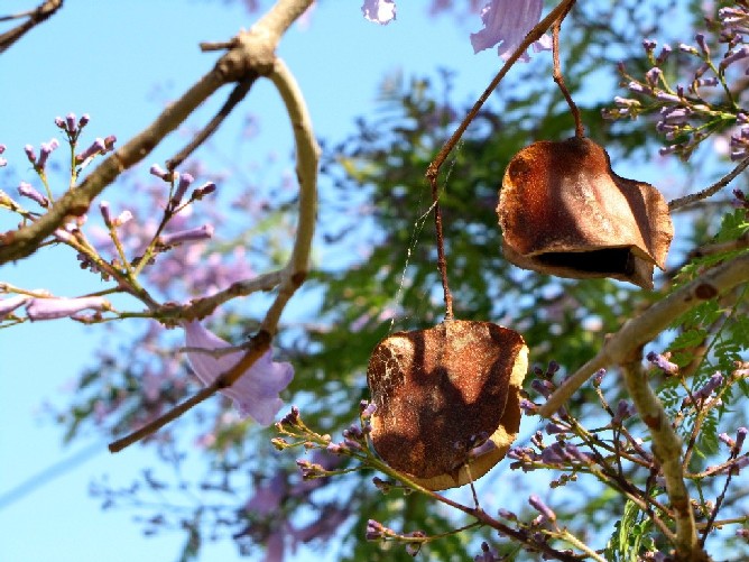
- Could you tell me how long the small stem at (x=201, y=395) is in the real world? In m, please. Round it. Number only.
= 0.06
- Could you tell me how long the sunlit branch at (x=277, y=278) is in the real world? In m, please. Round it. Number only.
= 0.11
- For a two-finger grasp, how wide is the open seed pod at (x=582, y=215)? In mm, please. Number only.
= 63
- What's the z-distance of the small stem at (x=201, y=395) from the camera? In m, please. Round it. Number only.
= 0.56
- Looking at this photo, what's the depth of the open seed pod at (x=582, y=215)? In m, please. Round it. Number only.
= 0.66
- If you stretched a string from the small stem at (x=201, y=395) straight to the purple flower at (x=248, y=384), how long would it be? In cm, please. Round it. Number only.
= 9
